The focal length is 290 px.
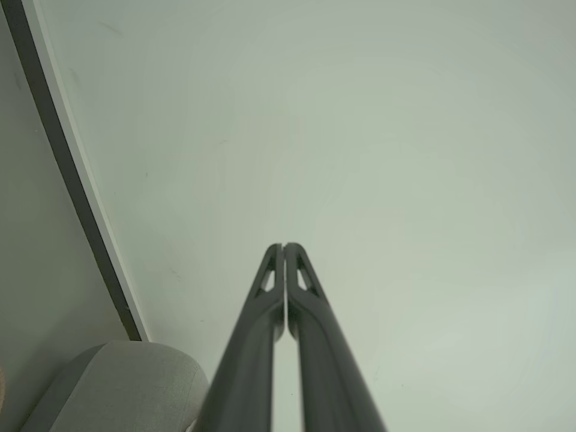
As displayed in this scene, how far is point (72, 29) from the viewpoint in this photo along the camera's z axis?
1.703ft

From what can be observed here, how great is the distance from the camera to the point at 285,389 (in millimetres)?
1003

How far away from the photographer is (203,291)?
32.47 inches

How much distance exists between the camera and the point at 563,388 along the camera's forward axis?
1038mm

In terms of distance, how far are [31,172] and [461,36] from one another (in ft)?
2.834

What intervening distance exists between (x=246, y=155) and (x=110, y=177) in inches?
12.72

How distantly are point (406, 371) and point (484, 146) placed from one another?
2.546 feet

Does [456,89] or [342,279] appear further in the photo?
[342,279]

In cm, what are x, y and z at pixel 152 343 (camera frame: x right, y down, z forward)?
(-33.1, 31.2, 68.5)

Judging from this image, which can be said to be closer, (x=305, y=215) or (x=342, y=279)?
(x=305, y=215)

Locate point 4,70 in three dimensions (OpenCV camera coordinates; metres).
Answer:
(-0.517, -0.268, 0.501)

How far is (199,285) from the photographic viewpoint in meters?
0.816

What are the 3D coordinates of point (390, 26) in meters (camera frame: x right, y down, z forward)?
(0.180, -0.333, 0.526)

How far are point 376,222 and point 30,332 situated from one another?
79.0cm

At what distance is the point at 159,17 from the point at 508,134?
0.714 metres

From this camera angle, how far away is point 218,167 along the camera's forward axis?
650 mm

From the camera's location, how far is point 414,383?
1.025 m

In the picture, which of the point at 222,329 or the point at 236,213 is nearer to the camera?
the point at 236,213

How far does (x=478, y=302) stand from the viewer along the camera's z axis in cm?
83.5

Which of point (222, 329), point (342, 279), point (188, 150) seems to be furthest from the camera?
point (222, 329)

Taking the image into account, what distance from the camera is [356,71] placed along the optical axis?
22.08 inches

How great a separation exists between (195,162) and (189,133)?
0.063 metres

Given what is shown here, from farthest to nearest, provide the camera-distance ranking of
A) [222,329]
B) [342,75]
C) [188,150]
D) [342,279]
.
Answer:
[222,329]
[342,279]
[188,150]
[342,75]
